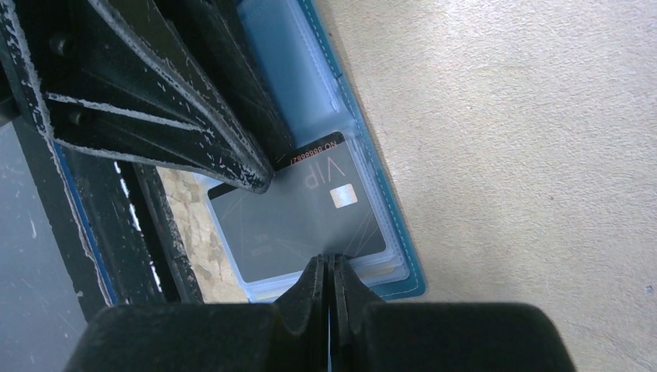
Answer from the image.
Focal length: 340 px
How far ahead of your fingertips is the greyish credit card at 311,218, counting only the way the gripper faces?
Approximately 2.1 cm
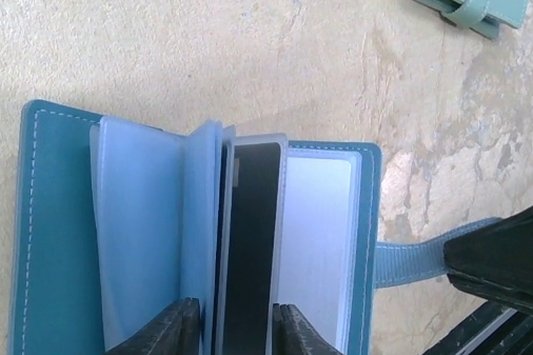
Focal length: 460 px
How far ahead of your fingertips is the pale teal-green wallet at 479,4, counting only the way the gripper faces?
Approximately 20.8 cm
